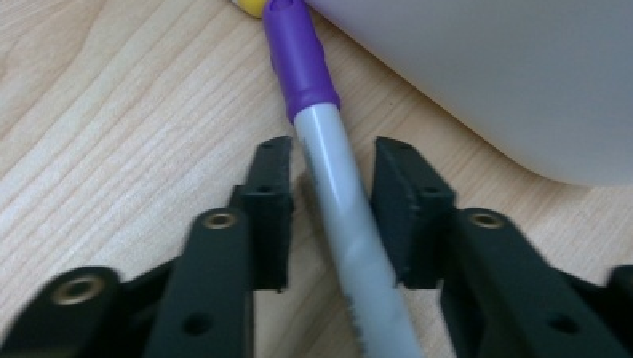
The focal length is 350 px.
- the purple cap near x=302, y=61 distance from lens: 3.9 in
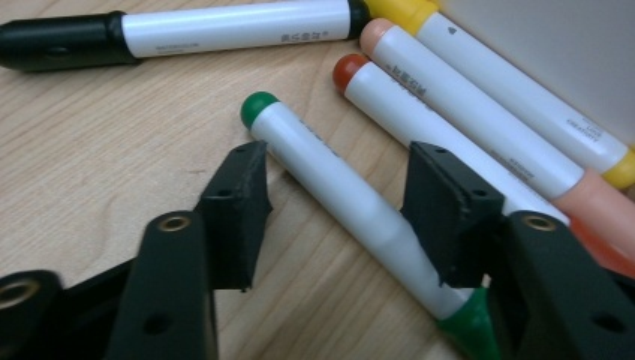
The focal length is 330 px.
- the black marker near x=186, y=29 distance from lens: 4.5 in
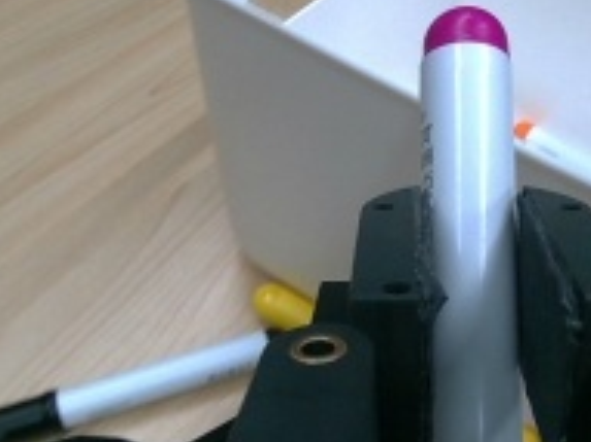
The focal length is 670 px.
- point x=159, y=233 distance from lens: 13.3 in
